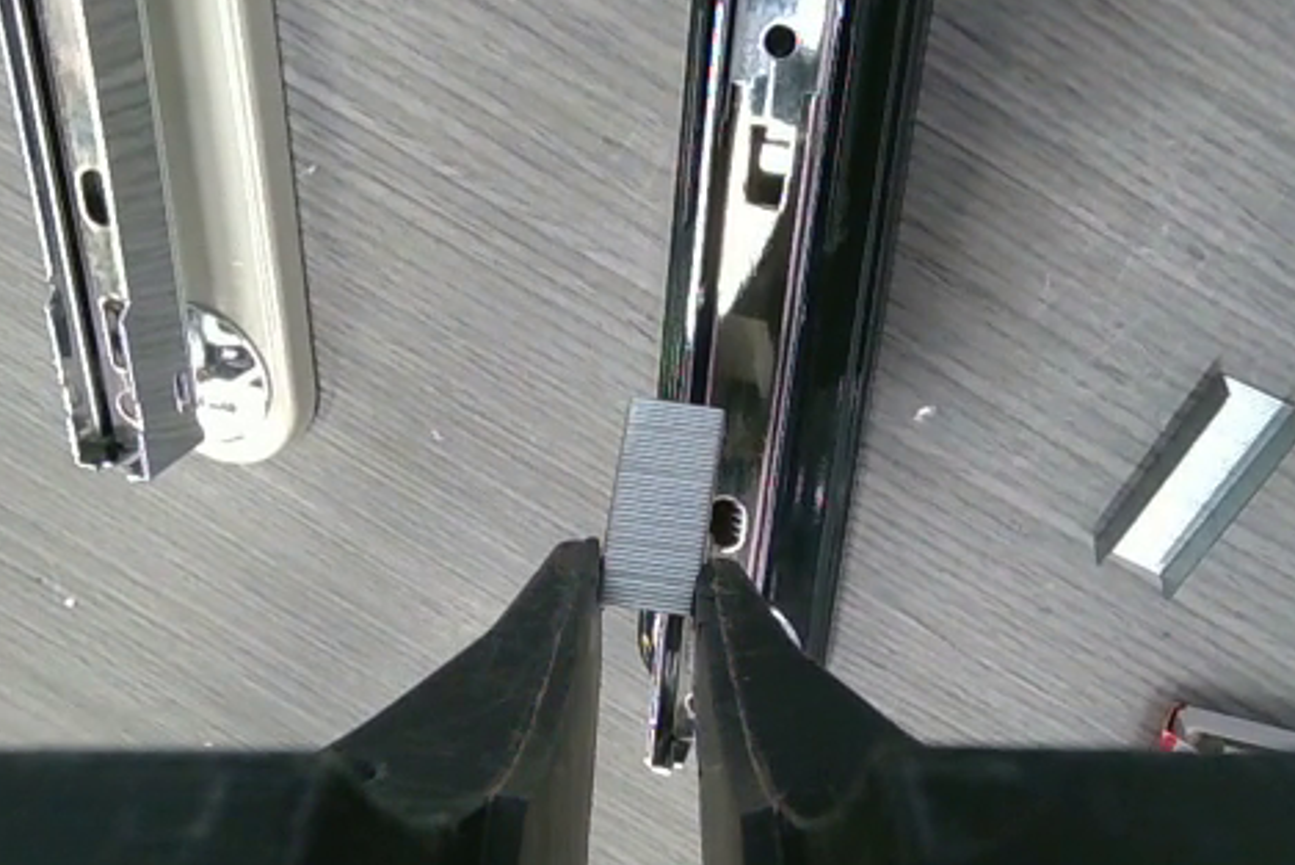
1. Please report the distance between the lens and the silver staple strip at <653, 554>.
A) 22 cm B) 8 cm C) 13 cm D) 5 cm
C
